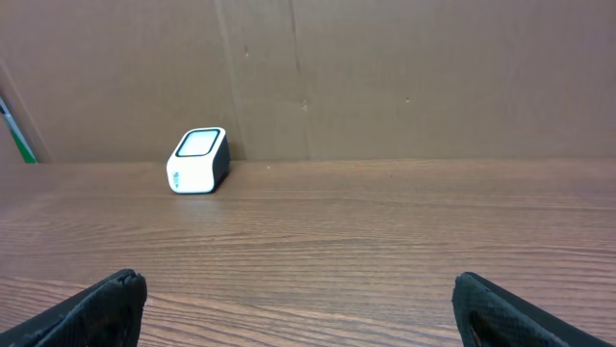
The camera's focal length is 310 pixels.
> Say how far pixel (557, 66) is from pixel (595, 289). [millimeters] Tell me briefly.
The distance is about 356 millimetres.
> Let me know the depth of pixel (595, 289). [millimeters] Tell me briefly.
Around 294 millimetres.
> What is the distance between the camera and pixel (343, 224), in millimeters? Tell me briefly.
Roughly 436 millimetres from the viewpoint.
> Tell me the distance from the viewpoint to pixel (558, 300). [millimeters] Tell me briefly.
288 millimetres, roughly.
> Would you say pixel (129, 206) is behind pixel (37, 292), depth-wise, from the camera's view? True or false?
true
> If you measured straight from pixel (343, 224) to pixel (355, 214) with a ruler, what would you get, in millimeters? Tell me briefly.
roughly 30 millimetres
